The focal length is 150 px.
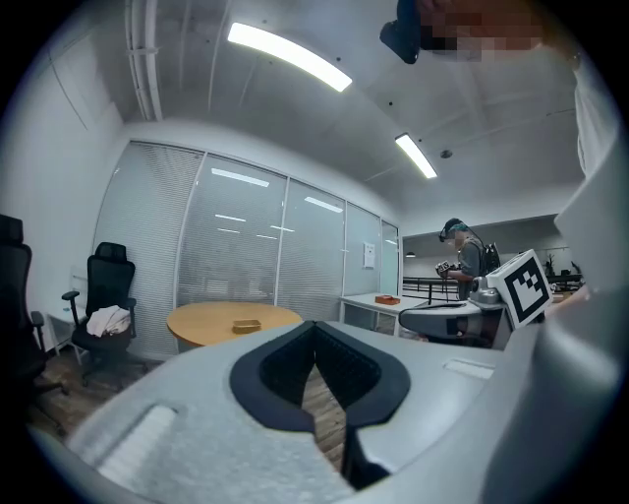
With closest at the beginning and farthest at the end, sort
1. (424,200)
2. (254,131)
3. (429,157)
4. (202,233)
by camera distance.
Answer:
(202,233) → (254,131) → (429,157) → (424,200)

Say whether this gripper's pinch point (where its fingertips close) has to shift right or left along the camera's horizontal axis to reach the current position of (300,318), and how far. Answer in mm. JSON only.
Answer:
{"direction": "left", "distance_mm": 130}

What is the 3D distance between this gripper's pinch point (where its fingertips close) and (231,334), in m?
0.866

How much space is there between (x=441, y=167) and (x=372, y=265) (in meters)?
2.995

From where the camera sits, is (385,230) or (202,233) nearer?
(202,233)

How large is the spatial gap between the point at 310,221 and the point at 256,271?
1.009 meters

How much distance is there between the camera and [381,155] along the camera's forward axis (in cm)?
276.9

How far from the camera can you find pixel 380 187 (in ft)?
11.249

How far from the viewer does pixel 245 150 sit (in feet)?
5.420

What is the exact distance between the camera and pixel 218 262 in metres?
1.423

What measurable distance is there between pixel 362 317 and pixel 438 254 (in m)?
5.659

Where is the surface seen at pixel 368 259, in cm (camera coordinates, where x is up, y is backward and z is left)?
(-20.1, -279.0, -103.1)

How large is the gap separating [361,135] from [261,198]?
89.78 inches

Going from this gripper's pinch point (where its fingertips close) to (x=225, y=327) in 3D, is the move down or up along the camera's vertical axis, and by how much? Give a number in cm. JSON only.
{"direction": "down", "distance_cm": 42.9}

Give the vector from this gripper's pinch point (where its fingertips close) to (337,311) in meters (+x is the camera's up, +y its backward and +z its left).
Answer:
(-0.942, -2.132, -0.350)

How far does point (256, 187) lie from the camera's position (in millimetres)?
1722

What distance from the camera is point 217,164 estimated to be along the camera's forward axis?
146.3 centimetres

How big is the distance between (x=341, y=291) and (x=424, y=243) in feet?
20.103

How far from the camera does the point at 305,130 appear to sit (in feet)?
7.406

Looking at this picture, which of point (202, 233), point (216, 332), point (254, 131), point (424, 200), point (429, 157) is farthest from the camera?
point (424, 200)

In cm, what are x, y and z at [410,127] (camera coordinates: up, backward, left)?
(225.4, -200.0, -176.2)

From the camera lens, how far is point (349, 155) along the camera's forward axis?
2826mm

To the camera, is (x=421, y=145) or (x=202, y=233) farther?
(x=421, y=145)

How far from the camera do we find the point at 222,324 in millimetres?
799

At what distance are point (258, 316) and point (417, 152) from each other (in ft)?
9.462

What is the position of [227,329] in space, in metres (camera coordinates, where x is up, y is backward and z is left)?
(-0.480, -0.749, 0.523)

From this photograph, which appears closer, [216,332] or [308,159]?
[216,332]
